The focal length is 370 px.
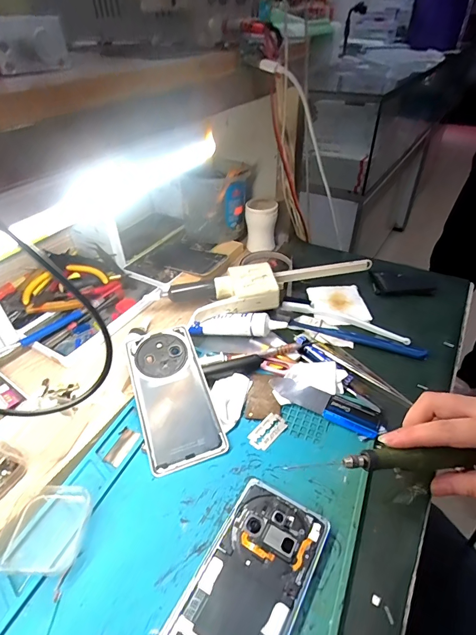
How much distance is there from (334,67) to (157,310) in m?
1.456

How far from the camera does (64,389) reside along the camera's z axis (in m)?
0.424

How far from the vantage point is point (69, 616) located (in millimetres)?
261

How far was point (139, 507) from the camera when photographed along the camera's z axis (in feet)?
1.035

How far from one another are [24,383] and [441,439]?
432mm

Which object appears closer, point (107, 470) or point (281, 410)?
point (107, 470)

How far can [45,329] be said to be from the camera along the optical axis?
492 millimetres

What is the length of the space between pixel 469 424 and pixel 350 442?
0.111 metres

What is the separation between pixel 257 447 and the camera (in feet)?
1.174

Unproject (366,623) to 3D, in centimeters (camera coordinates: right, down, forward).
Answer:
(8.9, 21.2, 25.6)

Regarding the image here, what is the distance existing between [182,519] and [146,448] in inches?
3.00

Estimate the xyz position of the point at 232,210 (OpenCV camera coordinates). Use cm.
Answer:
(-0.8, -18.0, 61.7)

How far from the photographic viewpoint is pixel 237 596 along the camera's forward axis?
261mm

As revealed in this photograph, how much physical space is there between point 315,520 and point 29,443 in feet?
0.910

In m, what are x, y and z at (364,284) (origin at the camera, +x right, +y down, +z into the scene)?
(0.189, -0.050, 0.553)

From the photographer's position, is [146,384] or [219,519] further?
[146,384]

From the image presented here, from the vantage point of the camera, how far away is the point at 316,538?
0.946 feet

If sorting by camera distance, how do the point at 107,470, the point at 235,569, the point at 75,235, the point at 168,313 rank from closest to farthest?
the point at 235,569
the point at 107,470
the point at 168,313
the point at 75,235

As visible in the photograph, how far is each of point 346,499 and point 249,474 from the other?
0.283ft

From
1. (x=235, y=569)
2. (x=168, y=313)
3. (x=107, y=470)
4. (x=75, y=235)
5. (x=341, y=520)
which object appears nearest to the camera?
(x=235, y=569)

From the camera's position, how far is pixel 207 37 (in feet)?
1.230

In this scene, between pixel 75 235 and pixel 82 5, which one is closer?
pixel 82 5

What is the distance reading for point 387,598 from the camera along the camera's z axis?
0.864 feet
